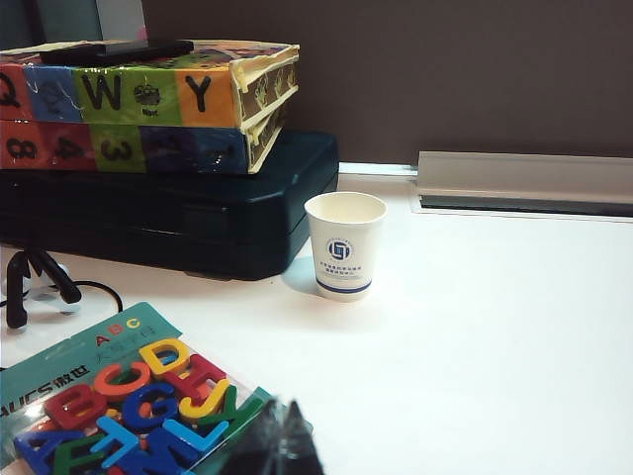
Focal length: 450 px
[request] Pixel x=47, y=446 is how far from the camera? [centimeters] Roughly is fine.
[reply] Pixel x=47, y=446 sits about 23 cm away.
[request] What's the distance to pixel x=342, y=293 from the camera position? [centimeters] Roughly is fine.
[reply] Looks like 41 cm.
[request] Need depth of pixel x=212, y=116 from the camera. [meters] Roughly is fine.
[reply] 0.41 m, roughly.
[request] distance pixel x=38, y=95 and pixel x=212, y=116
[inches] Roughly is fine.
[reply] About 7 in apart.
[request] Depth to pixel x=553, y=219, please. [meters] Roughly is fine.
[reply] Close to 0.59 m.
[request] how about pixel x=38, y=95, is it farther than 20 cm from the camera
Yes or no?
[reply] Yes.
